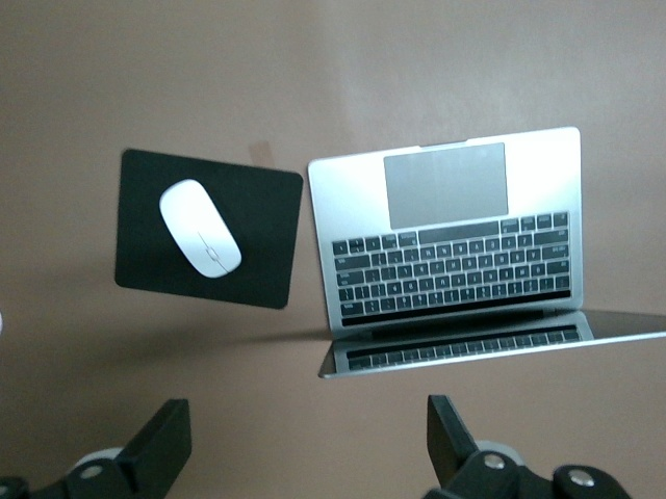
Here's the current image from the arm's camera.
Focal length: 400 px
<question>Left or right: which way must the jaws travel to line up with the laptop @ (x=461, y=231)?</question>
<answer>For the laptop @ (x=461, y=231), it's right.</answer>
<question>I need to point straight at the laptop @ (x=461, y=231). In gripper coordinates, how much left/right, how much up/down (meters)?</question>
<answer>You'd move 0.153 meters to the right and 0.062 meters up.</answer>
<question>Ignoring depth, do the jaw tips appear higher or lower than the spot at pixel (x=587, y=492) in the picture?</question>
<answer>The jaw tips are higher in the picture.</answer>
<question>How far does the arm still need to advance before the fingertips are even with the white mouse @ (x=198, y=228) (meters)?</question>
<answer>That'd be 0.285 meters.</answer>
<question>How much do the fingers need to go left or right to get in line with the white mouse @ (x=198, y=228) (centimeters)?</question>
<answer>Looks like 14.2 centimeters to the left.</answer>
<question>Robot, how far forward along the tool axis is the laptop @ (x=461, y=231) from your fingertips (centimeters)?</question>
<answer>Estimated 30.4 centimeters.</answer>
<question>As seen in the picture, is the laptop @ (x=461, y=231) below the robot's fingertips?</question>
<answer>No.</answer>
